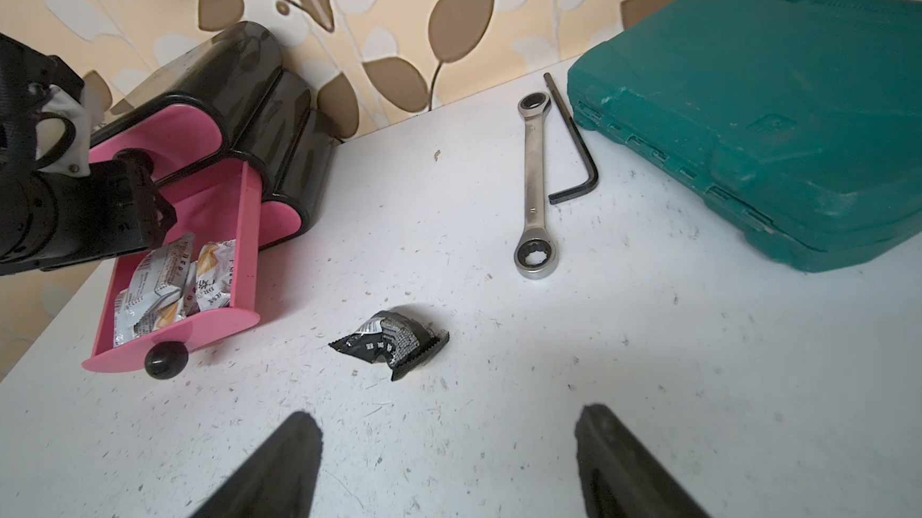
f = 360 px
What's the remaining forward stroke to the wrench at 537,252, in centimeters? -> 18.9 cm
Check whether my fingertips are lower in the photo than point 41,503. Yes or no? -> no
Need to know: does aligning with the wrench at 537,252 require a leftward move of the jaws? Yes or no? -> no
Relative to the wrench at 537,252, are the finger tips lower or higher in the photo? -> lower
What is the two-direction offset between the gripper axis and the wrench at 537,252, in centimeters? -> 7.6 cm to the right, 5.6 cm down
